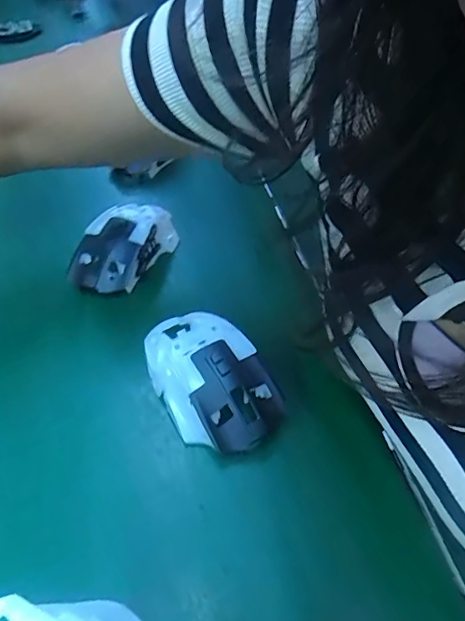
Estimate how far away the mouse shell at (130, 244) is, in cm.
40.5
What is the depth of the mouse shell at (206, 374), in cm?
31.8
